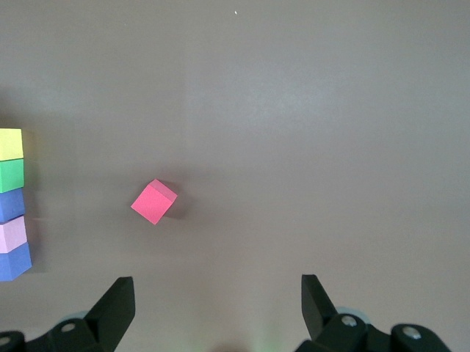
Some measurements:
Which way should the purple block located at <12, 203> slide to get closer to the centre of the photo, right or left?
right
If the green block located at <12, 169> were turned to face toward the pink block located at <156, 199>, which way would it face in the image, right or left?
right
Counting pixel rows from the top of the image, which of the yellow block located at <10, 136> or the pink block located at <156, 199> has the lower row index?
the yellow block
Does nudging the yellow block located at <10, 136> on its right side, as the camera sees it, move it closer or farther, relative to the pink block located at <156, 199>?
farther
